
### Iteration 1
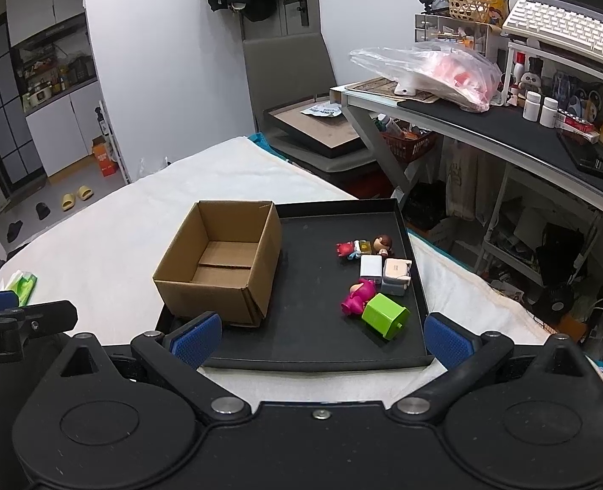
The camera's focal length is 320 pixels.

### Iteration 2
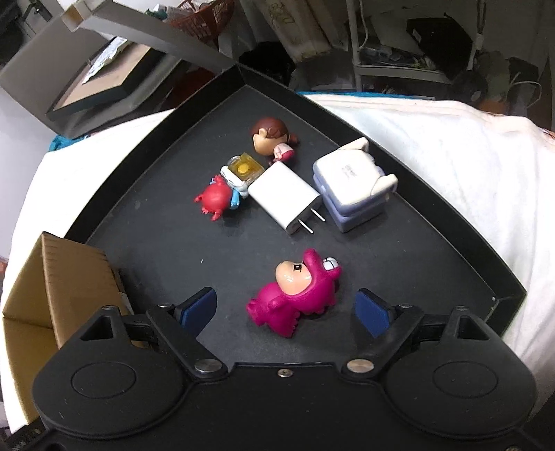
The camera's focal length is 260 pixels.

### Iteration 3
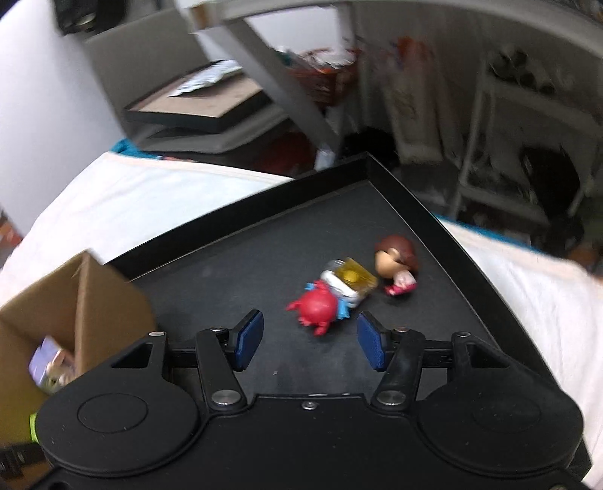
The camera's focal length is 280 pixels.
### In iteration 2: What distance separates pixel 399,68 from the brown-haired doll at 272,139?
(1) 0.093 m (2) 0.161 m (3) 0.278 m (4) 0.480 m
4

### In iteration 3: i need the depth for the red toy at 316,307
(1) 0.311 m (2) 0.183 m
2

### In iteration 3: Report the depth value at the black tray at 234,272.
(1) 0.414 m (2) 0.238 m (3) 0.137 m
2

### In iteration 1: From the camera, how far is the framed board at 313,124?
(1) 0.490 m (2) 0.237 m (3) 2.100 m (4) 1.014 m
4

